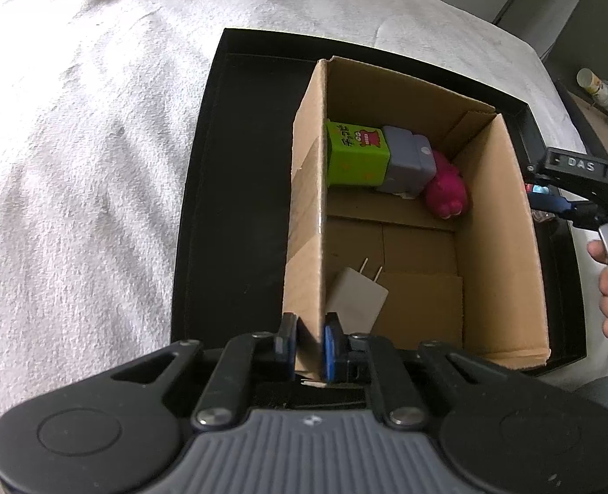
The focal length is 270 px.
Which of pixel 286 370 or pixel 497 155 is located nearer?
pixel 286 370

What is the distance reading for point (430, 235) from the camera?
230 mm

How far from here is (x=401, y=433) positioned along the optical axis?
51mm

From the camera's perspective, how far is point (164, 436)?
0.152 feet

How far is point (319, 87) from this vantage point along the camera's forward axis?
155mm

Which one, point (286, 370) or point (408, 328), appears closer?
point (286, 370)

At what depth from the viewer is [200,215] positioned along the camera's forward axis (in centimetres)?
21.2

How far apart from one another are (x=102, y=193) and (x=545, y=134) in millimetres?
588

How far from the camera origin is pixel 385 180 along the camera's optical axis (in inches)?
8.34

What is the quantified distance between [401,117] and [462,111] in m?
0.053

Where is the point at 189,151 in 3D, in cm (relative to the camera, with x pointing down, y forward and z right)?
(-8.1, 22.4, -9.9)

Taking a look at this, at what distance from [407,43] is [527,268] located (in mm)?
342

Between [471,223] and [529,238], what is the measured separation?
0.063m

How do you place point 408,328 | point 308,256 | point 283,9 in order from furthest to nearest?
point 283,9
point 408,328
point 308,256

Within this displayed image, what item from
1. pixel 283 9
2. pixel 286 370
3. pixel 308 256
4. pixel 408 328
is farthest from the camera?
pixel 283 9

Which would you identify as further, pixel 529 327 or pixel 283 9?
pixel 283 9

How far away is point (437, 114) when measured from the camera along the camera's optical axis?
0.639ft

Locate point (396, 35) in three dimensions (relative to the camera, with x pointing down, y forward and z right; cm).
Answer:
(-30.2, 31.7, 13.5)

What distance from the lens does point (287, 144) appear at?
23.4 centimetres

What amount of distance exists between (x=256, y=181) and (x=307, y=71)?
0.460 feet

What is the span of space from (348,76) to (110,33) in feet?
1.171

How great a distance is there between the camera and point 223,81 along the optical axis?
0.247 metres

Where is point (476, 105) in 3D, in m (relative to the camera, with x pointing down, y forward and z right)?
(-0.111, 0.179, 0.139)
